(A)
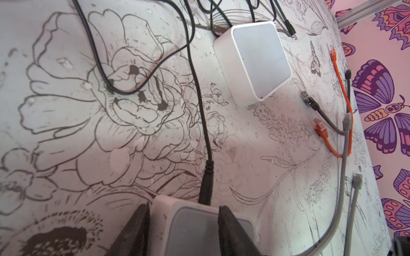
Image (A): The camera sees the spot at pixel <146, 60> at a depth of 0.11 m.
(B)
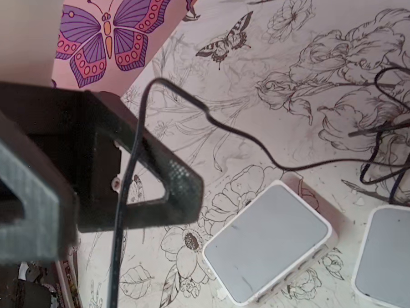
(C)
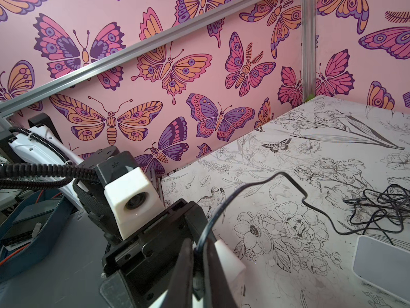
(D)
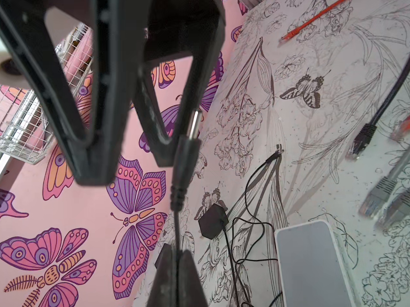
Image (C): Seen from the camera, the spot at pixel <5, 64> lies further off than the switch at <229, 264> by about 0.32 m.
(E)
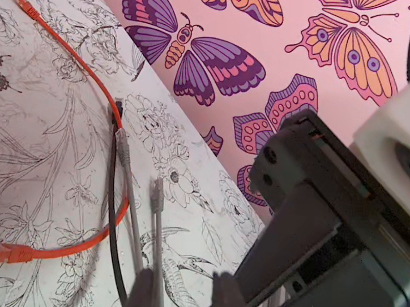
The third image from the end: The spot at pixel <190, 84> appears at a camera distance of 0.60 m.
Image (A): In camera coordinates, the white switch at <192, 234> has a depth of 0.09 m.
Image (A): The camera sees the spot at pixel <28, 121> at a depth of 0.07 m.
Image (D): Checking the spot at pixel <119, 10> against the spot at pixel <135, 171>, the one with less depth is the spot at pixel <119, 10>.
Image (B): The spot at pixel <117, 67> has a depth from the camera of 0.64 m.
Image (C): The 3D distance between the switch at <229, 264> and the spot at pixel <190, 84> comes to 0.58 m.
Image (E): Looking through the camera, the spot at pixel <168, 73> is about 0.73 m away.
